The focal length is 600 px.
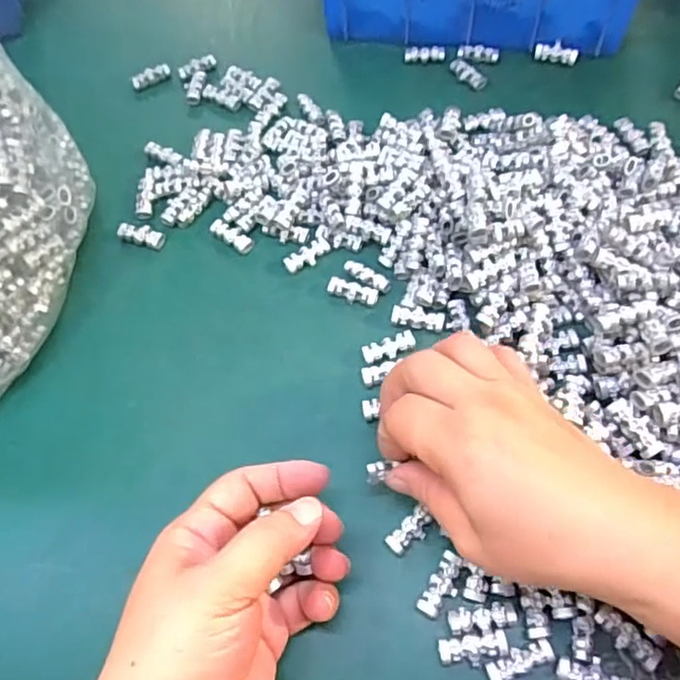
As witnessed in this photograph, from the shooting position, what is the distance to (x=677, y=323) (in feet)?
1.014

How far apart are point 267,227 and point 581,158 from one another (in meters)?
0.199

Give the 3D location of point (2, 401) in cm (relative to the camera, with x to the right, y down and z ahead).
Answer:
(-18.8, 3.4, 33.6)

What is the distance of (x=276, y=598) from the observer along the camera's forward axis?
26.6 centimetres

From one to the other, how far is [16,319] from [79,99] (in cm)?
22.1

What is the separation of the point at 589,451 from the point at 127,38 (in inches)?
18.52

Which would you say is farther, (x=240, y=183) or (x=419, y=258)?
(x=240, y=183)

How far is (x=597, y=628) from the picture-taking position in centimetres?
26.6

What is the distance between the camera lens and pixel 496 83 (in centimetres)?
44.1

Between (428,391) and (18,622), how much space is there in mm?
222

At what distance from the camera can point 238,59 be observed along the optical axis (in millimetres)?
470

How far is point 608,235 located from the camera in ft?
1.094

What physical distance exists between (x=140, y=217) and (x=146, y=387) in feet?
0.403

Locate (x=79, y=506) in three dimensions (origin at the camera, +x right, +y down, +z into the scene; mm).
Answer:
(-134, 86, 311)

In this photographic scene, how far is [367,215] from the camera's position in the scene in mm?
376

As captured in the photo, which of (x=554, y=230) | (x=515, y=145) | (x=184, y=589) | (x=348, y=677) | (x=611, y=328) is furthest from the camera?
(x=515, y=145)

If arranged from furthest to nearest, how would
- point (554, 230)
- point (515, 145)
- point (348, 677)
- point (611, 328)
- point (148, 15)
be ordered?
point (148, 15) > point (515, 145) > point (554, 230) > point (611, 328) > point (348, 677)

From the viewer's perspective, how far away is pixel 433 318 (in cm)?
34.3

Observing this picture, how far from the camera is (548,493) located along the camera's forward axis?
0.725 ft

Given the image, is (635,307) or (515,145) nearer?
(635,307)

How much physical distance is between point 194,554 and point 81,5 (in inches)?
19.32

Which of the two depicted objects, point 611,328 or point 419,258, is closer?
point 611,328

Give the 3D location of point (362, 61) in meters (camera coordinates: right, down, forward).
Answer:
(0.017, -0.212, 0.459)
